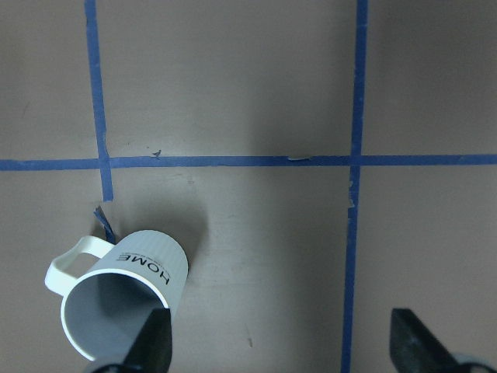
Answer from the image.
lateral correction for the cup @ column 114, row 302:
Left
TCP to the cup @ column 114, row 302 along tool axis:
16.8 centimetres
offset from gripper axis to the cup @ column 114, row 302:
Left 14.1 centimetres and down 6.9 centimetres
